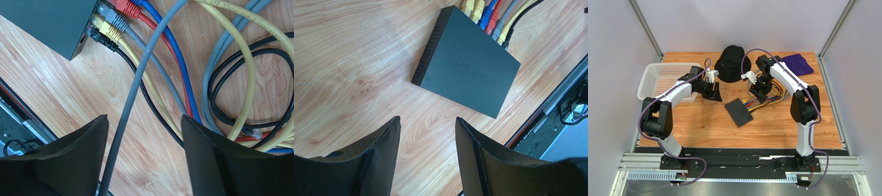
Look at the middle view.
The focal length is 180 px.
Query: Judging by the image, how wide do you think the switch at <468, 70> is? Roughly is fine.
Result: about 10 cm
Query: Along the viewing direction, how far away is the switch at <468, 70>? Roughly is fine.
Result: about 23 cm
Query: Camera distance of the black rail at <562, 94>? Roughly is fine.
Result: about 45 cm
